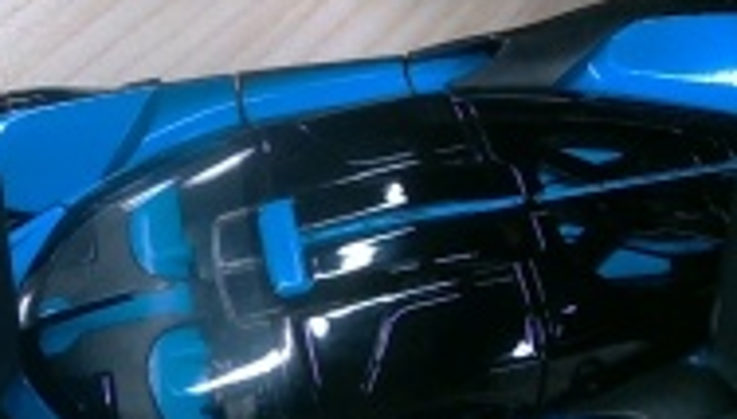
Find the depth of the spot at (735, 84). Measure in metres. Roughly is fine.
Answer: about 0.12 m
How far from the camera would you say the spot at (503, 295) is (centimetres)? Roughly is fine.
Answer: about 10 cm
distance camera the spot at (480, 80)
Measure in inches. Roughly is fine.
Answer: about 5 in
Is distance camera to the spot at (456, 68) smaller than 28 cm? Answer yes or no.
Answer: yes
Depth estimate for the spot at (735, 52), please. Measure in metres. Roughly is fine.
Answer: about 0.12 m
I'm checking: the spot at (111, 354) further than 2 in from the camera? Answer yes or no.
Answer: yes
